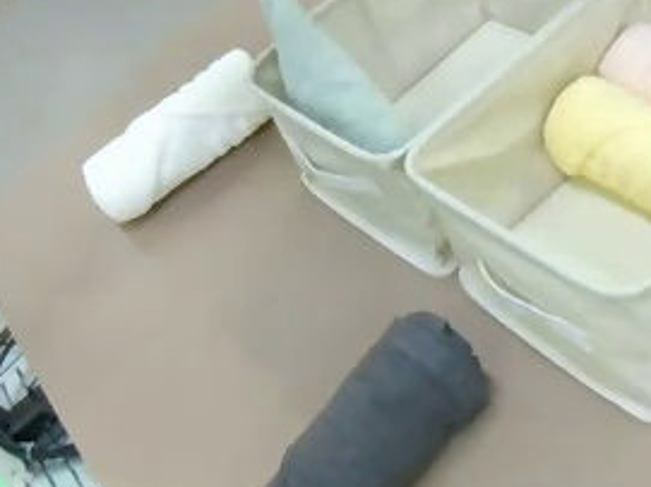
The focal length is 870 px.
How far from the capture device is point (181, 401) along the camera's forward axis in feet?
2.449

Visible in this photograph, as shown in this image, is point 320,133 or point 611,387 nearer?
point 611,387

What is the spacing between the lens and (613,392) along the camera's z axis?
566 millimetres

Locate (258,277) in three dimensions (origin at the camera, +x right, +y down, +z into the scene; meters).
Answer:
(-0.062, 0.030, 0.798)

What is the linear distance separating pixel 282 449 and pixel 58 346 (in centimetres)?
31.0

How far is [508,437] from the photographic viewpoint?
594mm

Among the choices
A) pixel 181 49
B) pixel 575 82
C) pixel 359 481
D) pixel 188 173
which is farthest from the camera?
pixel 181 49

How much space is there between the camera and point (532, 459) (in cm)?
57.6

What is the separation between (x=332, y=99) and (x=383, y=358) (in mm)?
240

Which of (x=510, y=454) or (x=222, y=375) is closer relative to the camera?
(x=510, y=454)

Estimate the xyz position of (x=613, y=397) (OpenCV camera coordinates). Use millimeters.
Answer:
(198, 105, 572)

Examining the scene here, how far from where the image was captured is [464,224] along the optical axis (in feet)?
1.874

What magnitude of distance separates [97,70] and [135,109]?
7.126 ft

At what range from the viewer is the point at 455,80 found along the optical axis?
85.2 centimetres

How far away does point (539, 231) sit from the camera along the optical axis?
27.26 inches

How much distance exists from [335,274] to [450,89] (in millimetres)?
230

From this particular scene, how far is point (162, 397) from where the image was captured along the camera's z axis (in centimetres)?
75.8
